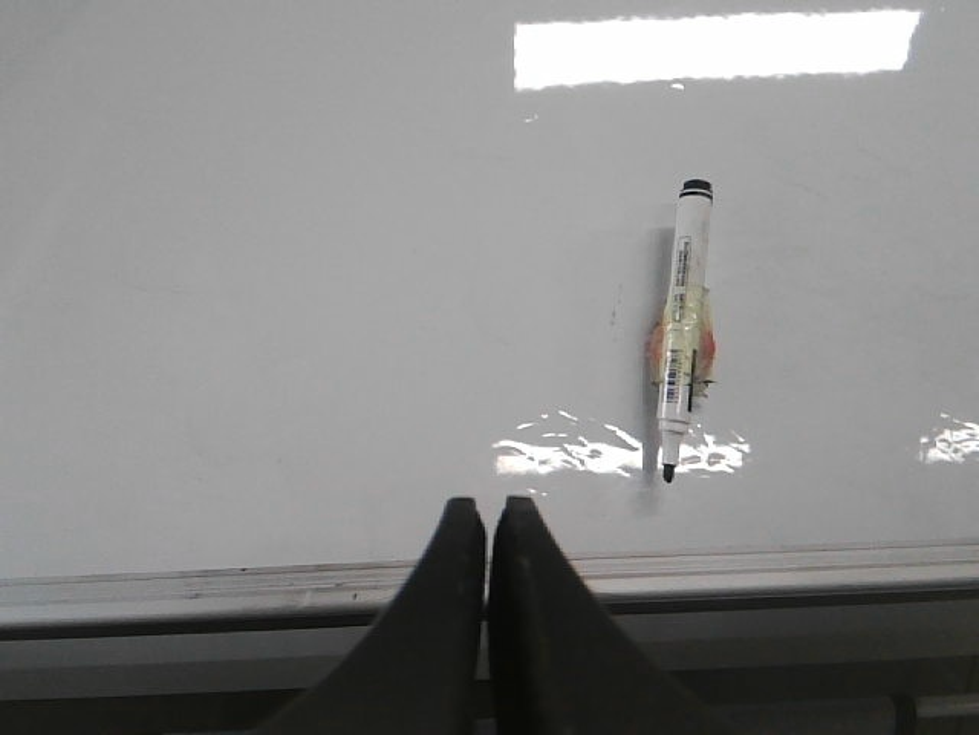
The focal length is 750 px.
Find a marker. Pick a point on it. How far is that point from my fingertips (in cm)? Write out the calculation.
Where the fingertips would meet: at (487, 551), depth ≈ 11.6 cm
Marker: at (684, 297), depth ≈ 34.1 cm
Forward = object depth - fingertip depth = 34.1 - 11.6 = 22.5 cm
Right of the fingertips ≈ 8.8 cm
Down from the fingertips ≈ -5.1 cm
Straight-line distance = √(forward² + right² + down²) = √(22.5² + 8.8² + (-5.1)²) = 24.7 cm
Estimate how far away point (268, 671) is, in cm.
33.7
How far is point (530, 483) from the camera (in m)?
0.34
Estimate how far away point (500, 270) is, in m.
0.36
